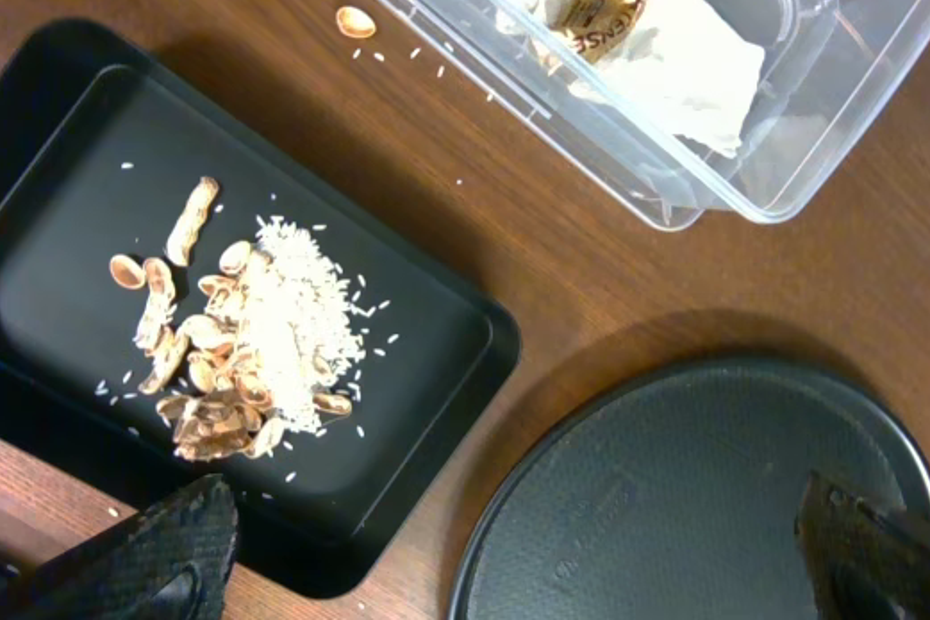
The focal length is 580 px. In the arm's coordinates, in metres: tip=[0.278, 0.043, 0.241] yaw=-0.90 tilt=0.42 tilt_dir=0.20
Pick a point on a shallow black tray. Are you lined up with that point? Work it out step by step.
Shallow black tray: at (86, 109)
Going straight down, the gripper lands at: (435, 319)
Error right in the picture ≈ -0.179 m
Error up in the picture ≈ 0.111 m
Picture right, in the arm's axes = (cos(yaw), sin(yaw)) = (cos(-0.90), sin(-0.90)) = (0.622, -0.783)
Picture up, in the arm's axes = (-sin(yaw), cos(yaw)) = (0.783, 0.622)
Move = error right · picture right + error up · picture up = -0.179 · (0.622, -0.783) + 0.111 · (0.783, 0.622) = (-0.024, 0.209) m
Goal = tip + move = (0.278, 0.043) + (-0.024, 0.209) = (0.254, 0.252) m
Distance to move = √((-0.024)² + 0.209²) = 0.210 m
Lined up (within 0.02 m)? 0.210 ≥ 0.02, so no
